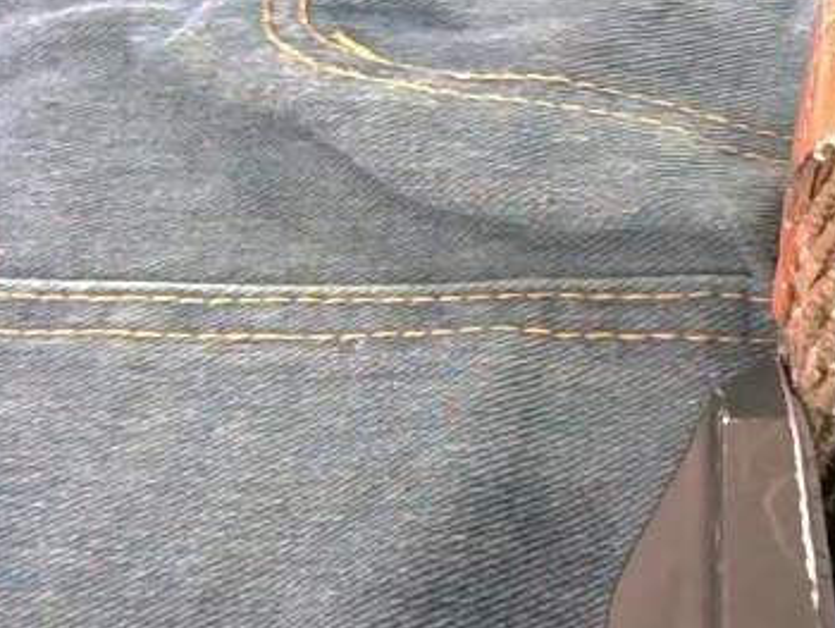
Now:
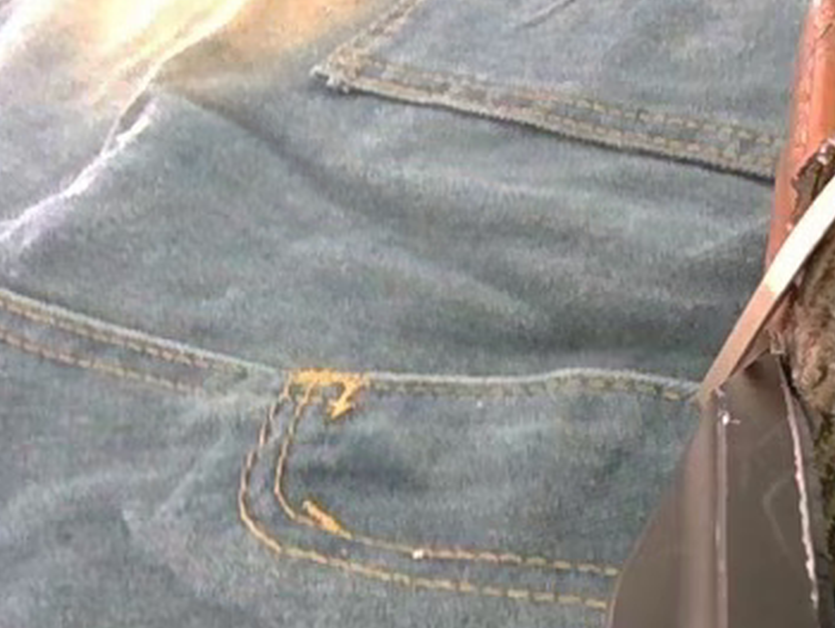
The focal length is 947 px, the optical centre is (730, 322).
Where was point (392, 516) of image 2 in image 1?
[431, 48]
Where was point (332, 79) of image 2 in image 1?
out of view
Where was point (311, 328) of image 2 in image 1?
out of view
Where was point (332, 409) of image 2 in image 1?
out of view
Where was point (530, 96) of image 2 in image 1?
out of view
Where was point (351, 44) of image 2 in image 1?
out of view
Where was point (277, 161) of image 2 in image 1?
out of view
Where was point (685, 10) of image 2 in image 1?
out of view
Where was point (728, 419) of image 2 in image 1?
on the gripper
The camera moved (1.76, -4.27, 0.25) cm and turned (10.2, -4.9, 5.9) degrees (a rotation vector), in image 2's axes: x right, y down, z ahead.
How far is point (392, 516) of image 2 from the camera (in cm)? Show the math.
In image 1: (431, 48)
Lens distortion: small
Without the rotation = (431, 48) rotated by (-10.2, 4.9, -5.9) degrees = (509, 254)
Shift in y = 254 - 516 = -262 px
Pixels from centre = 254 - 322 = -68 px
Depth = (focal length × move down - pixels from centre × move ahead) / shift = (947 × (-4.27) - (-68) × 0.25) / (-262) = (-4043.69 - (-17)) / (-262) = -4026.69 / (-262) = 15.4 cm
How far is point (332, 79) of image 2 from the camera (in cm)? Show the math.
In image 1: out of view, so can't triangulate
Depth by eye ≈ 24.7 cm
